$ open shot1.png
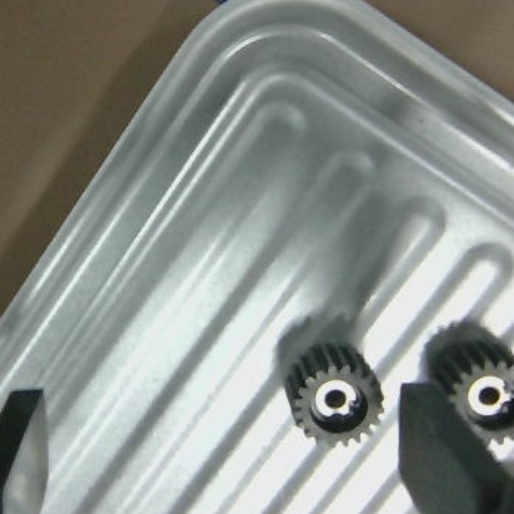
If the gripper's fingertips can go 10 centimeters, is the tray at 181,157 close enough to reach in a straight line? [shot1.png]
yes
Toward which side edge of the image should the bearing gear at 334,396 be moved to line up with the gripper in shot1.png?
left
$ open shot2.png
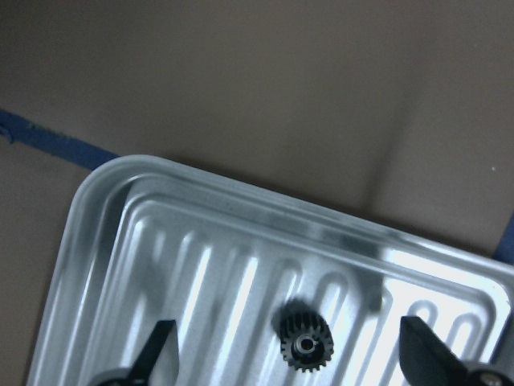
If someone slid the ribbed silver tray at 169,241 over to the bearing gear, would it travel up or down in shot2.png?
down
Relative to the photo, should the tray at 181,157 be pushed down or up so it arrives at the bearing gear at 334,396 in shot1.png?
down
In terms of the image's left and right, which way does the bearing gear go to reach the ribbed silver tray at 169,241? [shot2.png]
left
